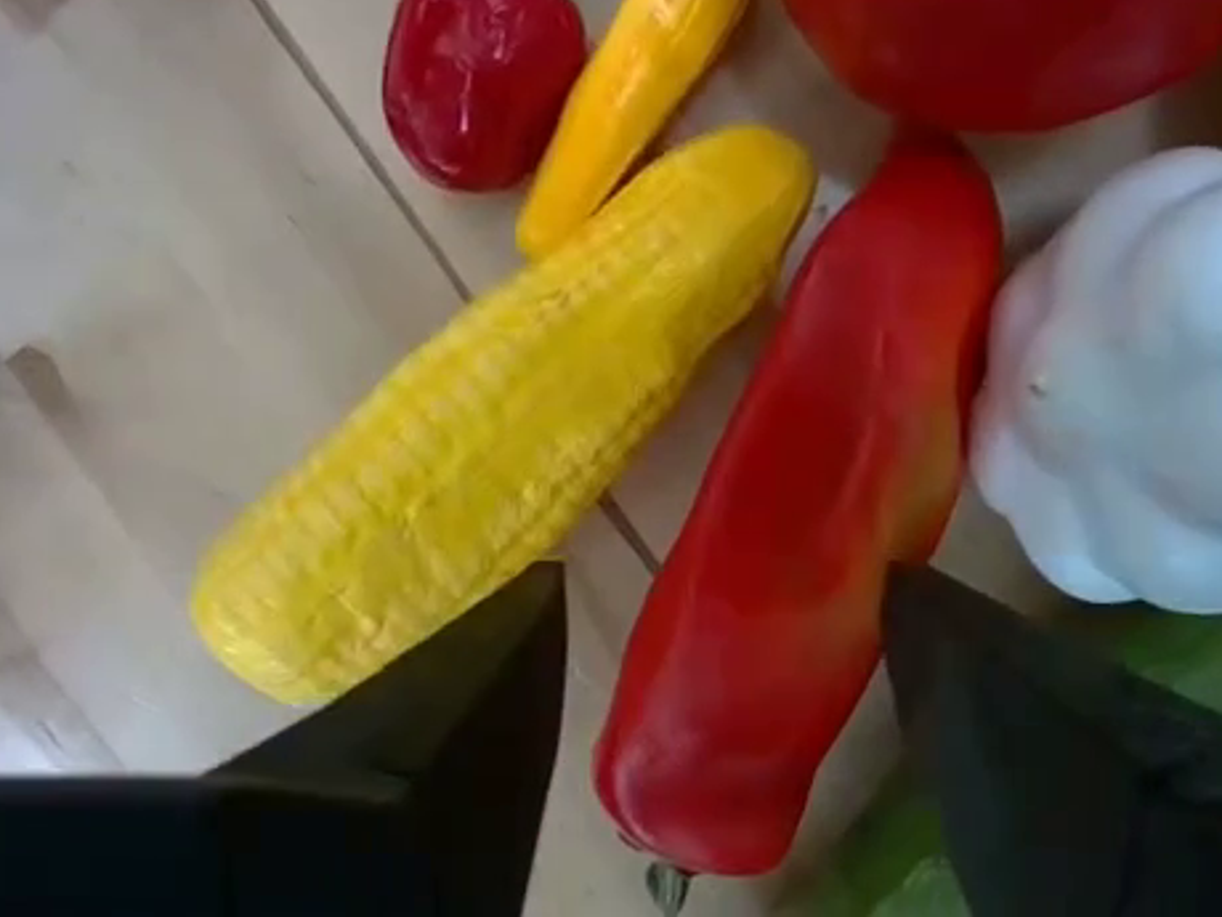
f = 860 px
the yellow vegetable seen at (676, 14) depth estimate (centimetres): 13.1
gripper opening for the long red pepper seen at (835, 474) (centimetres): 3.4
the yellow corn cob seen at (463, 469) est. width (centimetres): 3.4
the yellow corn cob seen at (463, 469) longest dimension (centimetres): 11.7
camera depth of the yellow corn cob seen at (463, 469) (centimetres): 12.6
